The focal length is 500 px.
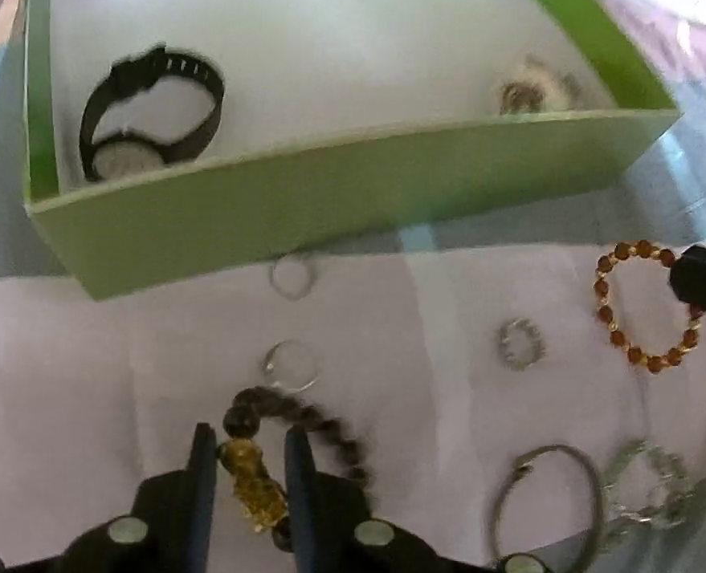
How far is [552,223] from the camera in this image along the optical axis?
0.760 ft

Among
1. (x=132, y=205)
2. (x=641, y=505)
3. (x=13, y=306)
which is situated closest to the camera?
(x=132, y=205)

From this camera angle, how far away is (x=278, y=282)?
0.187m

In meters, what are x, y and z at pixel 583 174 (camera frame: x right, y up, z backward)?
(0.115, 0.055, -0.220)

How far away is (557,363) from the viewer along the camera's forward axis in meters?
0.203

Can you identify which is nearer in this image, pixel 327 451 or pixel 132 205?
pixel 132 205

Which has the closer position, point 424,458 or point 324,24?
point 424,458

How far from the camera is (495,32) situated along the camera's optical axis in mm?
283

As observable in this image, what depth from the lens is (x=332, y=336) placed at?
184 millimetres

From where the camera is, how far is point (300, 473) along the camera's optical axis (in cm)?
9.9

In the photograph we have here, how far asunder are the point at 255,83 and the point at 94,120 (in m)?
0.079

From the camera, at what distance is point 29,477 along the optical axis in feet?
0.447

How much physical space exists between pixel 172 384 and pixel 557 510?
0.163 meters

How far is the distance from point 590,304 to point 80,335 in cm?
22.4

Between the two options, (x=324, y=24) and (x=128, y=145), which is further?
(x=324, y=24)

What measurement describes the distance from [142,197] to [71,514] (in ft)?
0.366

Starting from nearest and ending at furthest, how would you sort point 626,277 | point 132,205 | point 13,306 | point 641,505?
point 132,205 < point 13,306 < point 641,505 < point 626,277

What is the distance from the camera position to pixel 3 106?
0.189 metres

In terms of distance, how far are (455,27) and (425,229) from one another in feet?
0.501

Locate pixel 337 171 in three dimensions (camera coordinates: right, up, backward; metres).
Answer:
(-0.004, 0.035, -0.146)

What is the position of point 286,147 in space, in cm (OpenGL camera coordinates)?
(-1.7, 3.7, -12.6)

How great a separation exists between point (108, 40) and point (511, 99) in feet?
0.687

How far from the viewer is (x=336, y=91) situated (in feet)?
0.751
